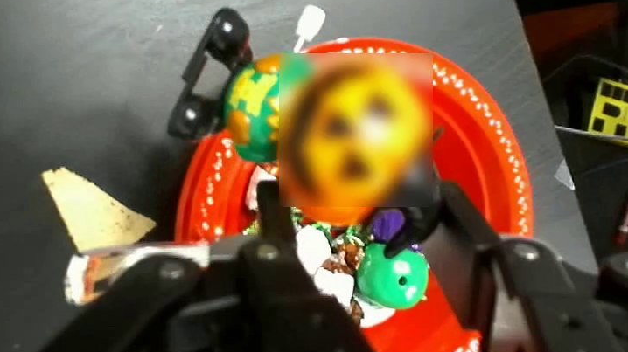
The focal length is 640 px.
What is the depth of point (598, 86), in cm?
127.3
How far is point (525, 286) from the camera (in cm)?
10.9
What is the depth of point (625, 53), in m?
1.336
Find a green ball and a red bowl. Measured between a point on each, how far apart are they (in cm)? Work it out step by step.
Green ball: pixel (391, 278), depth ≈ 30.2 cm
Red bowl: pixel (476, 154), depth ≈ 31.1 cm
Gap in the image plane ≈ 7.3 cm
Depth gap = 31.1 - 30.2 = 0.9 cm
Distance = √(gap in the image plane² + depth gap²) = √(7.3² + 0.9²) = 7.4 cm
